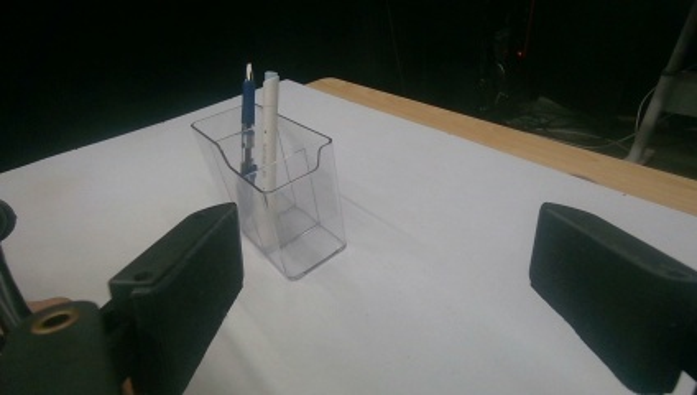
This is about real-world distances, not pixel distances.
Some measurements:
The direct distance between the spot at pixel (147, 198) and the spot at pixel (247, 55) works out to 84.2cm.
The direct distance between the spot at pixel (403, 348) and the spot at pixel (83, 58) works out to 96.1cm.
The direct distance between the spot at pixel (288, 134) and the spot at pixel (56, 218) works out to 30.3cm.
